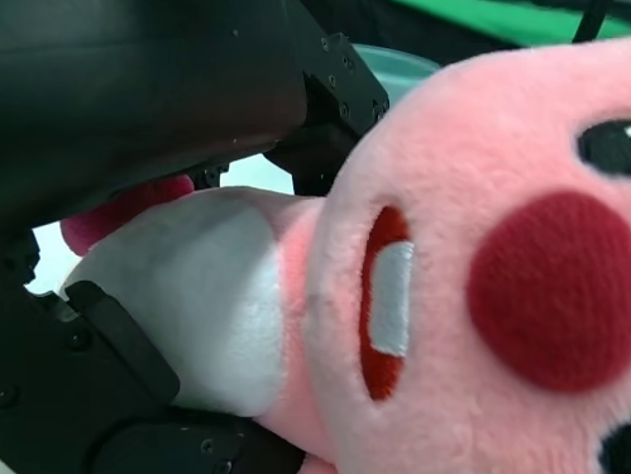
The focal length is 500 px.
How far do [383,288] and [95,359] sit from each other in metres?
0.048

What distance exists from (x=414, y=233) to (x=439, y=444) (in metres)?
0.026

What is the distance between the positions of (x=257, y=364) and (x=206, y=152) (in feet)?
0.114

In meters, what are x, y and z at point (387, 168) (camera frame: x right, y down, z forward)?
(0.010, -0.009, 0.069)

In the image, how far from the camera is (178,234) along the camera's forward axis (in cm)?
9.2

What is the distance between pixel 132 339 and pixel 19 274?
0.020 meters

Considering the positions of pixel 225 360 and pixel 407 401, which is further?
pixel 225 360

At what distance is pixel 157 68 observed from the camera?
66mm

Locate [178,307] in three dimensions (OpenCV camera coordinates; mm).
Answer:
(-24, 12, 86)

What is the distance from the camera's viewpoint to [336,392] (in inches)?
2.79

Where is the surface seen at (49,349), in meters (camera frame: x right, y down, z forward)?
(-0.041, 0.018, 0.077)

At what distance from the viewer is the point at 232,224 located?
0.090m

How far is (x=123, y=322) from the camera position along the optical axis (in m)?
0.083

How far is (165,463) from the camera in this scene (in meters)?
0.085

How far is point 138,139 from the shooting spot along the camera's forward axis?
66 millimetres

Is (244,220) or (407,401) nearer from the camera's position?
(407,401)

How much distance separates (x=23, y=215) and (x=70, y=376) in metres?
0.029

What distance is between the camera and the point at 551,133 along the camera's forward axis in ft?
0.203

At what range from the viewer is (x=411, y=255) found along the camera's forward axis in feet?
0.215

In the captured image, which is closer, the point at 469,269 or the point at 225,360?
the point at 469,269
